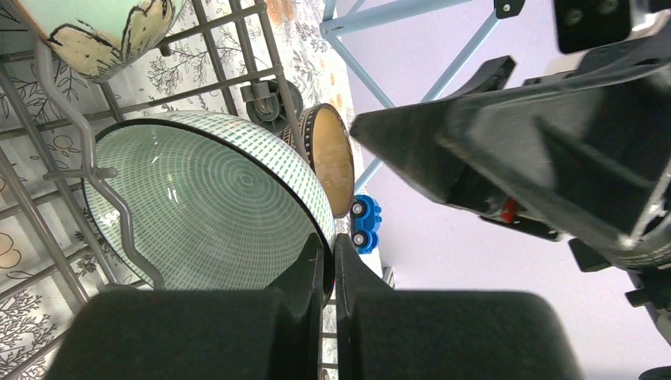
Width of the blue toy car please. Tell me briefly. The breadth of the blue toy car is about 1.9 in.
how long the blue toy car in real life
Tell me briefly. The actual length of the blue toy car is close to 3.7 in.
